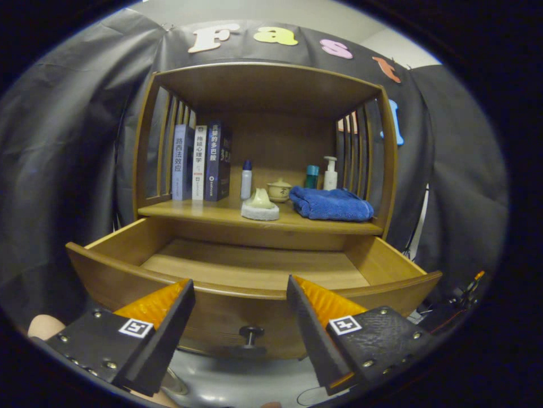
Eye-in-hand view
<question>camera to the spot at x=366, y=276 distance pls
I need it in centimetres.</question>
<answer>Around 35.3 centimetres</answer>
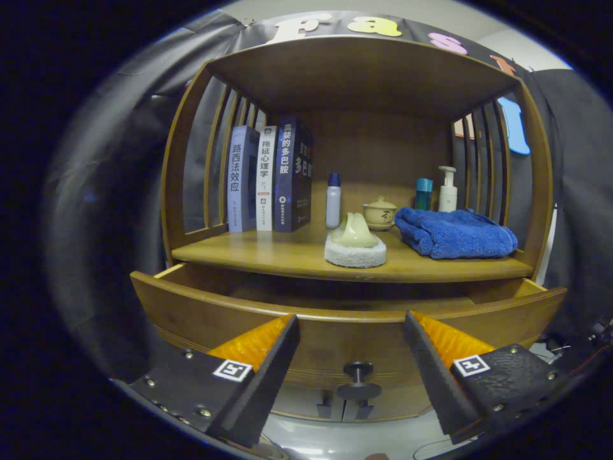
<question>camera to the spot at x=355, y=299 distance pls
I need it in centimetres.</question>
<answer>Around 35.6 centimetres</answer>
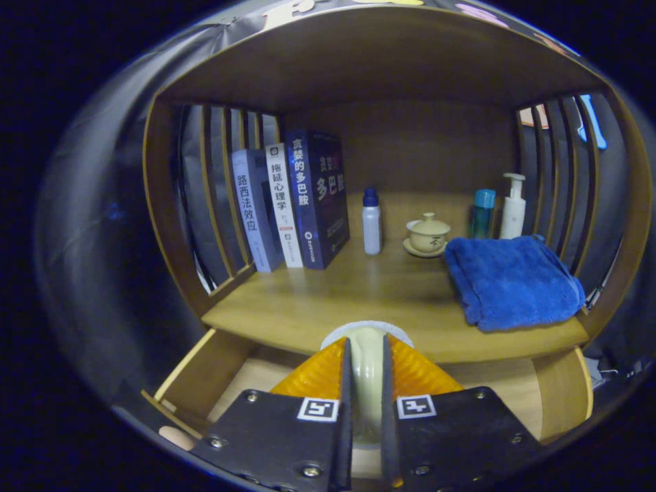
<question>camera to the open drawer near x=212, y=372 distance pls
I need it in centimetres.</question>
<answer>Around 25.6 centimetres</answer>
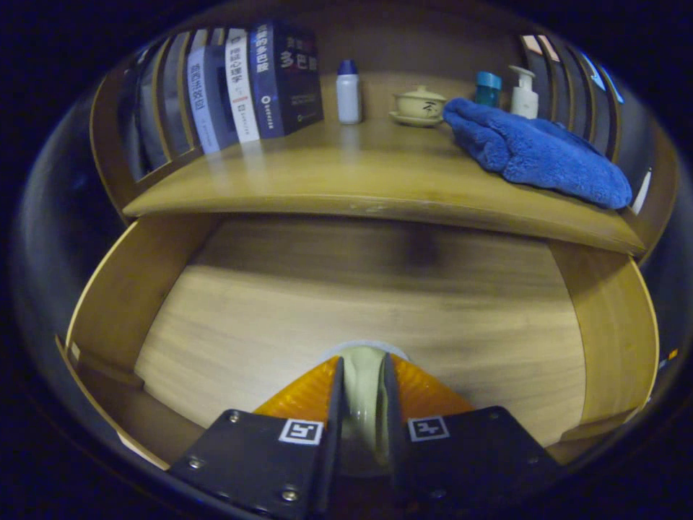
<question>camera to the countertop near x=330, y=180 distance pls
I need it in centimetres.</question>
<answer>Around 14.5 centimetres</answer>
